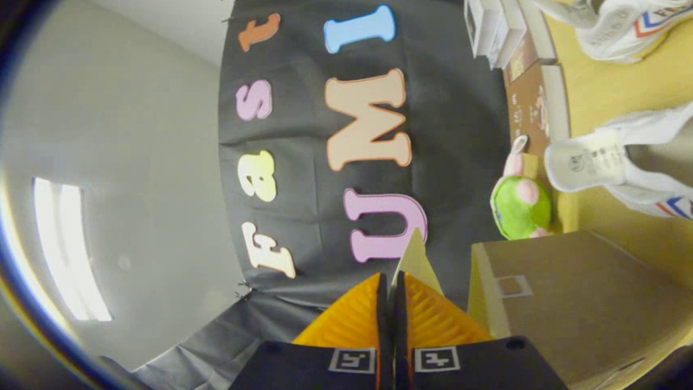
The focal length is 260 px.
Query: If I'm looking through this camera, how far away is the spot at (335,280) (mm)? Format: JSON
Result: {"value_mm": 1225}
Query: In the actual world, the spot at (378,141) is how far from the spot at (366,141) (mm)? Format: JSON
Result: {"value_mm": 48}
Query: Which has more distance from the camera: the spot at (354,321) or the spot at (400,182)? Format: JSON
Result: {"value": "spot at (400,182)"}
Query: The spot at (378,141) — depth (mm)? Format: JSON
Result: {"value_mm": 955}
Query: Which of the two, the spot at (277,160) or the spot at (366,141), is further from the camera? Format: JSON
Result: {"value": "spot at (277,160)"}
